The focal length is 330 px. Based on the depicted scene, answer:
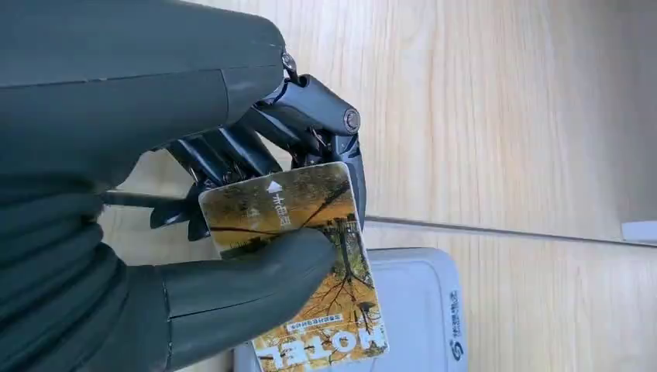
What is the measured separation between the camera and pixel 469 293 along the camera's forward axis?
0.679ft

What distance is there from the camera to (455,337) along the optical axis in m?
0.172
